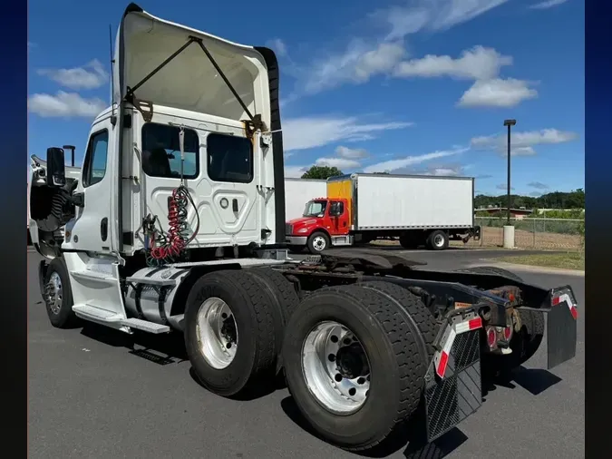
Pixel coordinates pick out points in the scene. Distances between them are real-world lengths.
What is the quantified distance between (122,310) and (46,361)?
987 millimetres

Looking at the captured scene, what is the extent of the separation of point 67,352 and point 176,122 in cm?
316

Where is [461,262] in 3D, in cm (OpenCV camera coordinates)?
(581, 124, 1780)

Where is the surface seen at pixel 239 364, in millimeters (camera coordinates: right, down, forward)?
(-577, 1174, 4141)

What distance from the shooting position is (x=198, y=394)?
4453mm

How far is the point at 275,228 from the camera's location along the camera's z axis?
713 cm

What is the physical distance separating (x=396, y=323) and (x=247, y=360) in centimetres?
151

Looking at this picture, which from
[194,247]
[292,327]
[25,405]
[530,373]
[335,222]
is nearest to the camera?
[25,405]

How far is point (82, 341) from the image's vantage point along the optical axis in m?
6.40

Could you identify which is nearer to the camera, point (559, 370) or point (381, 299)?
point (381, 299)

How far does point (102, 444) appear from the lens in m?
3.47

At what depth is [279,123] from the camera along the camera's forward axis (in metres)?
7.04

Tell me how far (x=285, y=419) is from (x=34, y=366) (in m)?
3.19

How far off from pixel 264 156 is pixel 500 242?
25194mm

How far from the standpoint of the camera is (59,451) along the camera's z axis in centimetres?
338

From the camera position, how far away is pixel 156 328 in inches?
197

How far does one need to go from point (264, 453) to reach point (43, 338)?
15.2 ft

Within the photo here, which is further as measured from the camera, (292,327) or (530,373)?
(530,373)

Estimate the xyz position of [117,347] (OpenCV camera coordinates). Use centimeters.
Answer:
(-243, 152, 611)

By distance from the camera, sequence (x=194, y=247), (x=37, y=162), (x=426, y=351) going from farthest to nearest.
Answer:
(x=37, y=162)
(x=194, y=247)
(x=426, y=351)

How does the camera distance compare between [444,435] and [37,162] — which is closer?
[444,435]

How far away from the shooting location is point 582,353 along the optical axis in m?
5.74

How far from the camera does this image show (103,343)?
6320 mm
